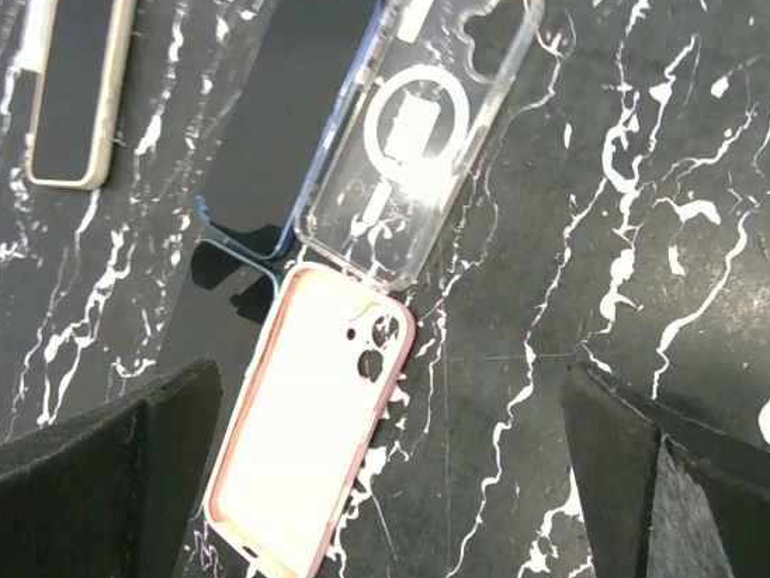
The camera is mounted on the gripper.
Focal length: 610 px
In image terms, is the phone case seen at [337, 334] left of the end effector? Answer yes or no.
yes
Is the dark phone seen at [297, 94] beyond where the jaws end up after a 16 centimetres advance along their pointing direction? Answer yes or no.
yes
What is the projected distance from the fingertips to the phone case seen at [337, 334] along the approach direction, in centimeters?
In the gripper's forward direction, the gap from the tips to the phone case seen at [337, 334] measures 9.7 centimetres.
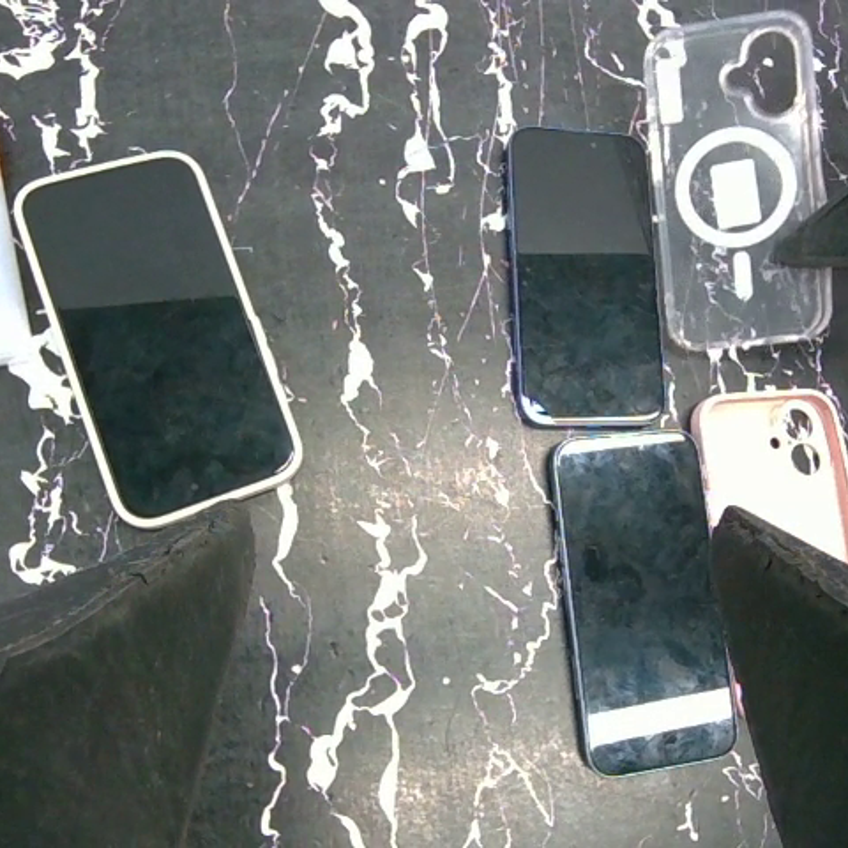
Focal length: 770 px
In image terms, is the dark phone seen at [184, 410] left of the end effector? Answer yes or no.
yes
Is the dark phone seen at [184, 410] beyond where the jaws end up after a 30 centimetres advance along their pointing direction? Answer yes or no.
no
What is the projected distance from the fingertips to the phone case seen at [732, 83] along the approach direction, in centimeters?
In the gripper's forward direction, the gap from the tips to the phone case seen at [732, 83] measures 27.6 centimetres.
